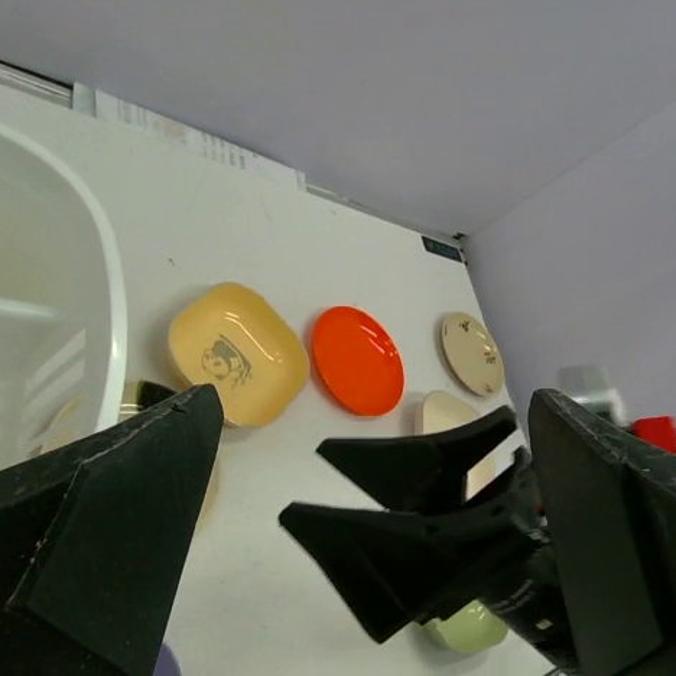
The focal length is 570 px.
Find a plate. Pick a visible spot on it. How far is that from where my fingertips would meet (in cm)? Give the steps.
Where the fingertips would meet: pixel (371, 398), depth ≈ 14.9 cm
Plate: pixel (356, 357), depth ≈ 73.5 cm
Forward = object depth - fingertip depth = 73.5 - 14.9 = 58.6 cm
Right of the fingertips ≈ -4.1 cm
Down from the fingertips ≈ 1.2 cm
Total distance = √(forward² + right² + down²) = √(58.6² + (-4.1)² + 1.2²) = 58.8 cm
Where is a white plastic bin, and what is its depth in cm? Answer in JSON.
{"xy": [32, 279], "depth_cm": 39.6}
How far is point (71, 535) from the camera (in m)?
0.083
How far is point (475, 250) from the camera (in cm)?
113.1
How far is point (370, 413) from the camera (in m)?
0.698
